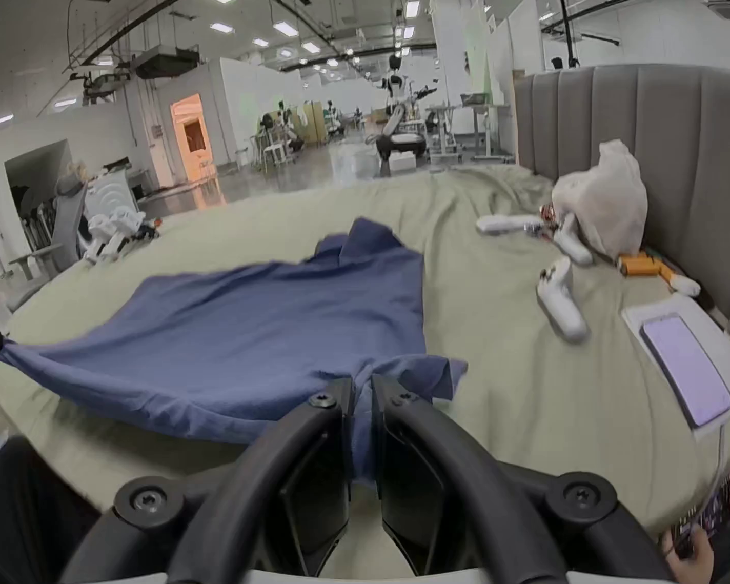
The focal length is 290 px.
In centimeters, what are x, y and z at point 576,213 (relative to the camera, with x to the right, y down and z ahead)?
(38.2, -12.9, 42.1)

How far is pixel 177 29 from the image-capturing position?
4.01m

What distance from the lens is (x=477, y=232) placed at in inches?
21.99

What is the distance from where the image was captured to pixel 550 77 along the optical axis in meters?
0.57

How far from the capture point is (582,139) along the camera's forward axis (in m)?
0.52

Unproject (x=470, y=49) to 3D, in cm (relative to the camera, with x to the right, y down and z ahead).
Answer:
(154.1, -342.6, 301.1)

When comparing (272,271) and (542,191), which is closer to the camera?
(272,271)

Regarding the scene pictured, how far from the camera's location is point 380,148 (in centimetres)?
382.3

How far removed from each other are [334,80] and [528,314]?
317.72 inches

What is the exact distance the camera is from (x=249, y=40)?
5245 millimetres

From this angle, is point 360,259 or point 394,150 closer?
point 360,259

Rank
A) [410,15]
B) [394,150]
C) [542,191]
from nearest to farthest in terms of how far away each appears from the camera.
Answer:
1. [542,191]
2. [394,150]
3. [410,15]

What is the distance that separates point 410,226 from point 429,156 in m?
3.57

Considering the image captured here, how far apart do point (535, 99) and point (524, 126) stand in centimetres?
13.5

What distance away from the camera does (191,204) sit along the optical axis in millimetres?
4079

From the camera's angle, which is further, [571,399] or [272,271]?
[272,271]

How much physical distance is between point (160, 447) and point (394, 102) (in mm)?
4325

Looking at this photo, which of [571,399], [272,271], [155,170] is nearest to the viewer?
[571,399]

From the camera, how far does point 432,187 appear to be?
0.85m

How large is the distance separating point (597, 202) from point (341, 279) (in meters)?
0.45

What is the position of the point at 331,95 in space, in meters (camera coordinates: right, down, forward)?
(-0.871, -4.920, 6.169)

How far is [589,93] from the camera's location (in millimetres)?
428

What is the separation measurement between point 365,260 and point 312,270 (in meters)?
0.09
